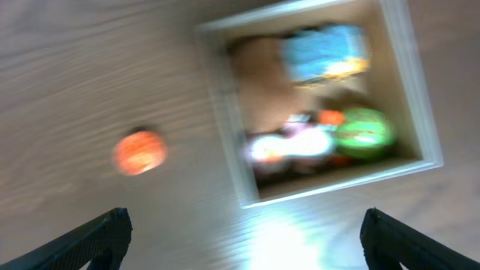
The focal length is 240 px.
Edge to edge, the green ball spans 63 millimeters.
